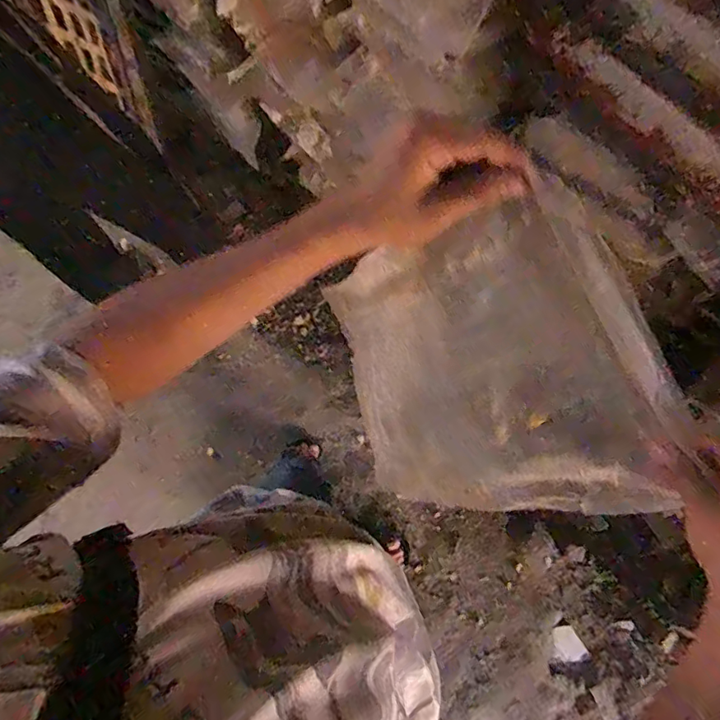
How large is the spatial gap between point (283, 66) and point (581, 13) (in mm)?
647

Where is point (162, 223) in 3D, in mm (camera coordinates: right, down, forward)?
(-483, -337, 1319)

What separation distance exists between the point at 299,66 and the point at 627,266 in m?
0.71

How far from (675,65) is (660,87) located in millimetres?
28

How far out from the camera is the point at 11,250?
1846 millimetres

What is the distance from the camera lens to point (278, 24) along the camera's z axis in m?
0.96

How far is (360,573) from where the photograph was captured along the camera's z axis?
1.675 ft

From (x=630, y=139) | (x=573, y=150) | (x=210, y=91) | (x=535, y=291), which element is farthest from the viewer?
(x=210, y=91)

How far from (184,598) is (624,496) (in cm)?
35.8

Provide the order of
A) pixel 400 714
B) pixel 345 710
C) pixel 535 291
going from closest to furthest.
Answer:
1. pixel 345 710
2. pixel 535 291
3. pixel 400 714

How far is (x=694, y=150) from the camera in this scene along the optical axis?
1.787 feet

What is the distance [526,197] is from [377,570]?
0.41 meters

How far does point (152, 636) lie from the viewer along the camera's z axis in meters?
0.24

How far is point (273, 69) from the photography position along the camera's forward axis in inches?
41.41

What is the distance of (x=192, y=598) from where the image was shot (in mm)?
269

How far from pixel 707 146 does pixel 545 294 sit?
33.5cm

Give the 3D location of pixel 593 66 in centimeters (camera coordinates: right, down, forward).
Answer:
(26.7, -33.5, 57.7)

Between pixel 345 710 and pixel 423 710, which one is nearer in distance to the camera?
pixel 345 710

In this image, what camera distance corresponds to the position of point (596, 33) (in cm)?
55.2

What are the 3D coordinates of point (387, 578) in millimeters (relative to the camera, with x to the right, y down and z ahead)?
(32, 239, 563)

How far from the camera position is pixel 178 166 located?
1697 millimetres

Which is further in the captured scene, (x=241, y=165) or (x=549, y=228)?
(x=241, y=165)

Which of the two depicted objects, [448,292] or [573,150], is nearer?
[448,292]
